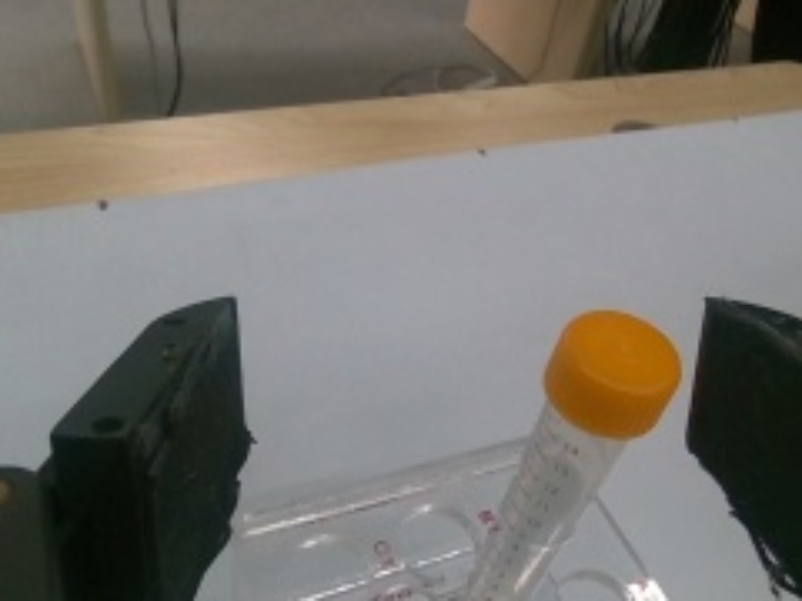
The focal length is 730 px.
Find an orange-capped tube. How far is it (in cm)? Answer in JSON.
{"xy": [556, 462], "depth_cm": 13.2}
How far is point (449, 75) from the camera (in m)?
2.04
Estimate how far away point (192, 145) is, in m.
0.40
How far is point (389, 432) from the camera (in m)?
0.26
